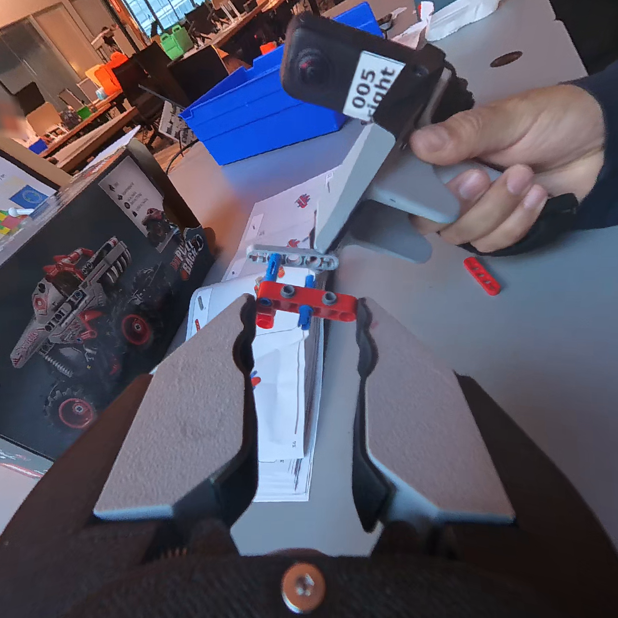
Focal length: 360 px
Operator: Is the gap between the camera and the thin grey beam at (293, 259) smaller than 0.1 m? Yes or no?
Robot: no
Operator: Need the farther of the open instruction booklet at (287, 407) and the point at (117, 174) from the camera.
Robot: It's the point at (117, 174).
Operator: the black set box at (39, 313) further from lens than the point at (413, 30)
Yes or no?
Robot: no
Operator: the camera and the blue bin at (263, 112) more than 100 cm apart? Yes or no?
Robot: no
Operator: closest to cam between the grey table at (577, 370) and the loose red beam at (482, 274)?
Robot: The grey table is nearer.
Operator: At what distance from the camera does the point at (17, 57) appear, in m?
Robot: Depth: 5.159 m.
